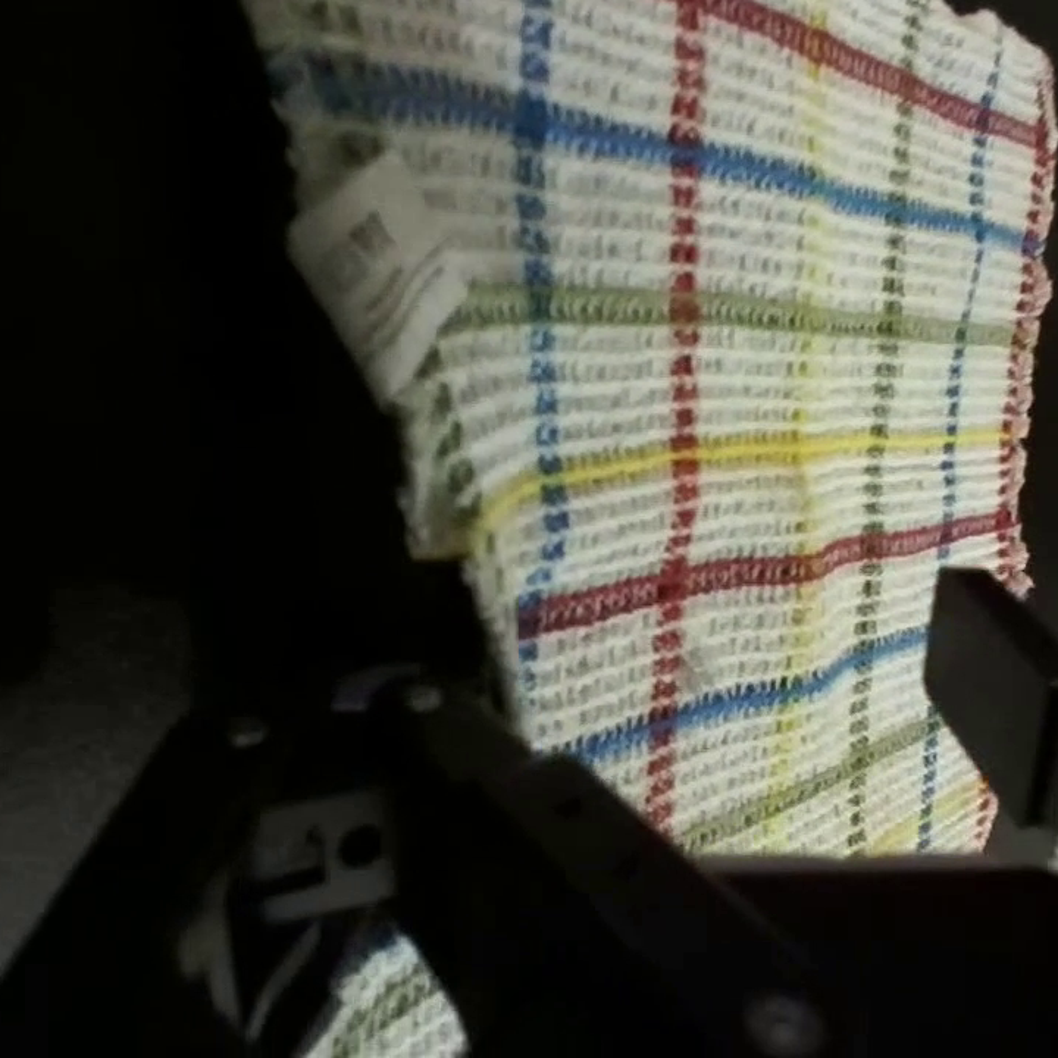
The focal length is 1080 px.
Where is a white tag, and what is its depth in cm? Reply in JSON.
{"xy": [372, 254], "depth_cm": 14.9}
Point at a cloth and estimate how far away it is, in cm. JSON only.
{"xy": [736, 178], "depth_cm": 21.2}
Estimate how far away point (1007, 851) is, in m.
0.36
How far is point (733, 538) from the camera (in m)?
0.22
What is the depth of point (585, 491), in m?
0.19
